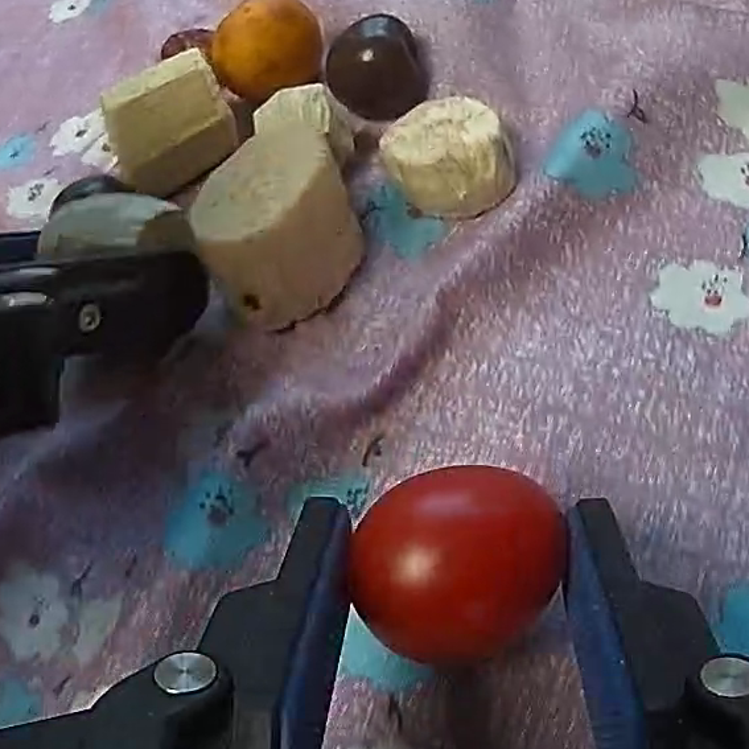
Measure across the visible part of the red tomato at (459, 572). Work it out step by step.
True size ≈ 2.8 cm
Opposite edges: (459, 465), (459, 665)
Apparent size = 665 − 465 = 200 px
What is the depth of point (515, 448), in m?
0.147
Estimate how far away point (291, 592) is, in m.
0.093
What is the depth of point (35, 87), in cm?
27.4
